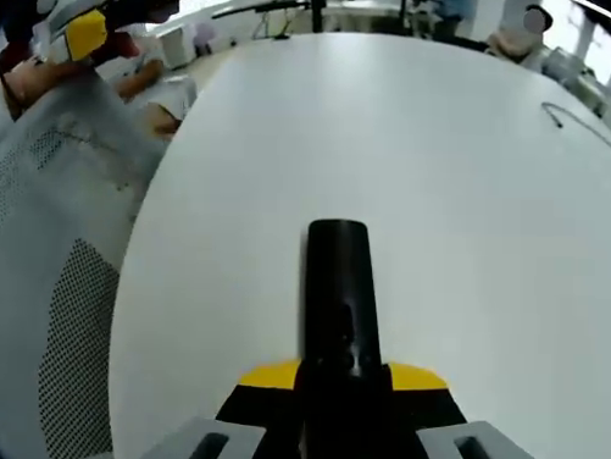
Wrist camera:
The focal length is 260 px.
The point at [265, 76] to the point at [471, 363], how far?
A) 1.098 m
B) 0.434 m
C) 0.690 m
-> B
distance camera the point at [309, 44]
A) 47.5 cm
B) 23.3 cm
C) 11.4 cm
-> A
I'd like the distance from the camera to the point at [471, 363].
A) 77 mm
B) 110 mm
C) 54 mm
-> B
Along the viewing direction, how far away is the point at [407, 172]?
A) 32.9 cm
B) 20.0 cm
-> B
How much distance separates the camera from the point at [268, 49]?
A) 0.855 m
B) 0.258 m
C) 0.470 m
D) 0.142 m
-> C
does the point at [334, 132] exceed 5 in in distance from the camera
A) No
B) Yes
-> B
